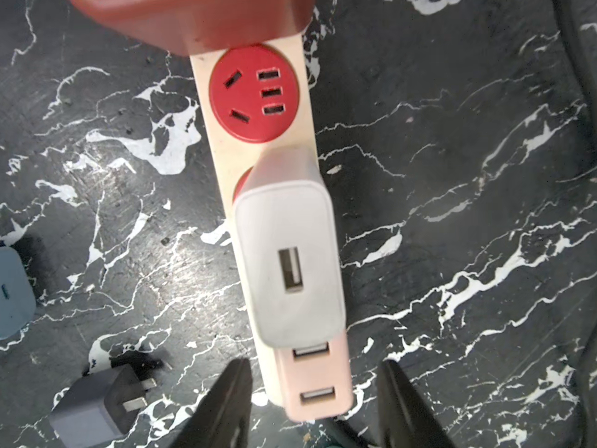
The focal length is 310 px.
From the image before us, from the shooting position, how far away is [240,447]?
0.079m

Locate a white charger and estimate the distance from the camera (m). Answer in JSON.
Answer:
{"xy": [288, 260], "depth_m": 0.085}

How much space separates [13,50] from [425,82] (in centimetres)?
19.7

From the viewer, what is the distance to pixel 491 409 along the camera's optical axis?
0.221 metres

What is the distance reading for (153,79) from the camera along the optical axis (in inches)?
5.91

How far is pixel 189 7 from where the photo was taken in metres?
0.068

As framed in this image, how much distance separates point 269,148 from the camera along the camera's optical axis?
0.130 metres

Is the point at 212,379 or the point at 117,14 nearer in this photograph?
the point at 117,14

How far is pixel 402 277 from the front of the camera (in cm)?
18.6

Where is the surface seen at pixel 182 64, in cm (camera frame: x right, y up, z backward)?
(-5.6, 7.2, -14.8)

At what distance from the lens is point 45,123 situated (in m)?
0.158

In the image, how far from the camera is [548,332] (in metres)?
0.200

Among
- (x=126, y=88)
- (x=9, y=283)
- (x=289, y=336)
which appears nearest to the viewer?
(x=289, y=336)

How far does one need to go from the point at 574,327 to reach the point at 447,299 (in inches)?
3.63

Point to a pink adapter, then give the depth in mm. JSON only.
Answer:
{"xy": [314, 380], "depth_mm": 111}

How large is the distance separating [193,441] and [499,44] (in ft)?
0.625

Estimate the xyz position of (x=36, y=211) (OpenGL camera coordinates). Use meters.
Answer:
(-0.139, 0.007, -0.173)

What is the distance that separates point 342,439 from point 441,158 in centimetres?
18.9

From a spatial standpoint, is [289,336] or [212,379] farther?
[212,379]

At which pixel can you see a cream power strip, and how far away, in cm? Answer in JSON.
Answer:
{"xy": [219, 153], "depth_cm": 13.3}
